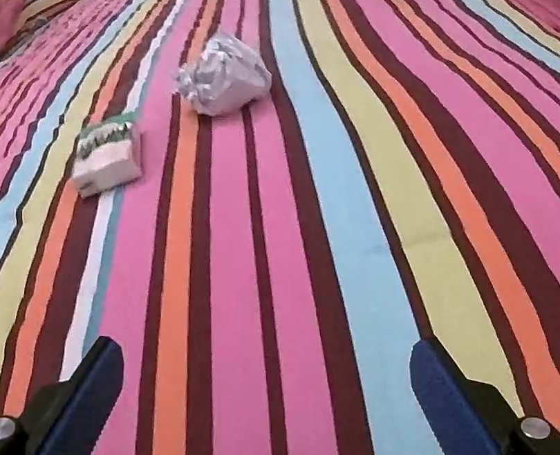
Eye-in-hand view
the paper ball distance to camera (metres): 0.318
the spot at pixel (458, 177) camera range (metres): 0.256
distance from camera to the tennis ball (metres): No tennis ball in this image.
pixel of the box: (107, 155)
